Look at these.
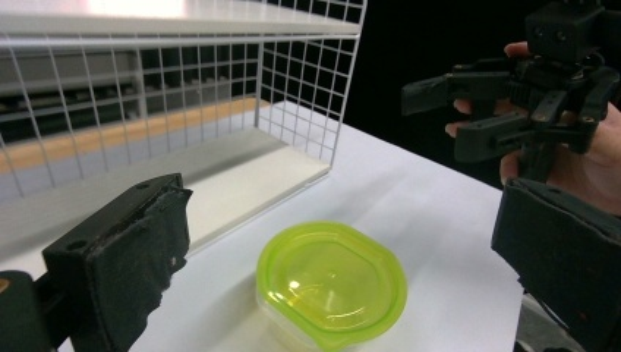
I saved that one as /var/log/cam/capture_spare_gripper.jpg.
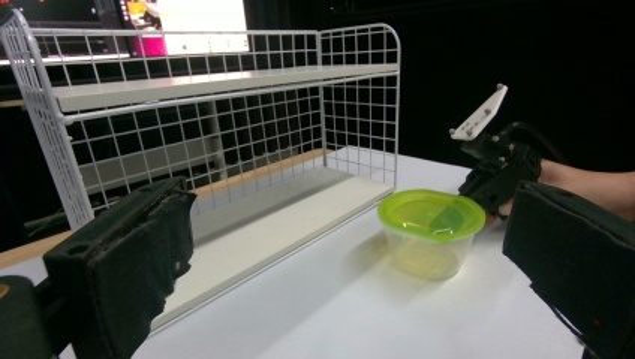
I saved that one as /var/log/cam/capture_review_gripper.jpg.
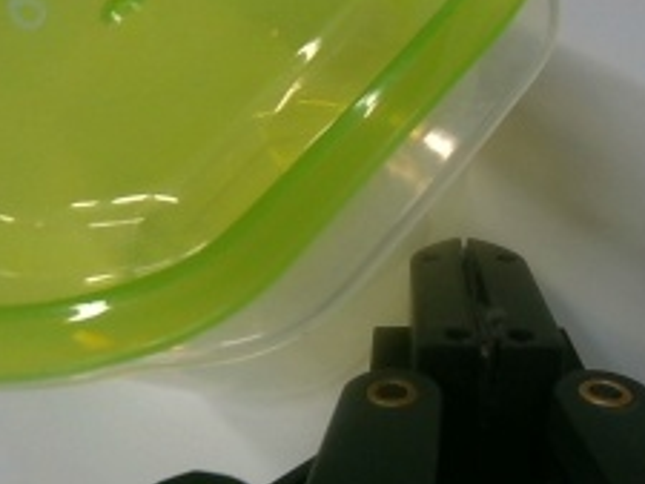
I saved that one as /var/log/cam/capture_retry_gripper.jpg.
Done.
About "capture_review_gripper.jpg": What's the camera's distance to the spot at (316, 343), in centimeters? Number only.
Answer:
26
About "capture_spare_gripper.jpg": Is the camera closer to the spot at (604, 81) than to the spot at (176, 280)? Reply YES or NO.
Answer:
YES
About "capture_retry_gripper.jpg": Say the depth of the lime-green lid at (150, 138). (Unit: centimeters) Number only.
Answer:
16
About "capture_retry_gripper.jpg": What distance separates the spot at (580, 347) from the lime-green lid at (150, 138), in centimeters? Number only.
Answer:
11
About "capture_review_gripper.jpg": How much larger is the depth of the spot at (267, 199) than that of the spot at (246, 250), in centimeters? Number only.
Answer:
12
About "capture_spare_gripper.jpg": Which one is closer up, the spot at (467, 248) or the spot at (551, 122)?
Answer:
spot at (551, 122)
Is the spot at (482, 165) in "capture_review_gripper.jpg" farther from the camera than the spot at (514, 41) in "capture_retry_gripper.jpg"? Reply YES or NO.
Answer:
YES
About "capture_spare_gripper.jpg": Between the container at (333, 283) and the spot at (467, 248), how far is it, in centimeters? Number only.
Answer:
22
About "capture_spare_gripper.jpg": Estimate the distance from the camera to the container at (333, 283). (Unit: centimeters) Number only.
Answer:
23
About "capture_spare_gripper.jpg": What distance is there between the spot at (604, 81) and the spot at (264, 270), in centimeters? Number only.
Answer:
26
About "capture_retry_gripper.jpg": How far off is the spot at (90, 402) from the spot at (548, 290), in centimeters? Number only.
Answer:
9
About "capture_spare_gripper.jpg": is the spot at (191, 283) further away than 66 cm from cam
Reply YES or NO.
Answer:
NO
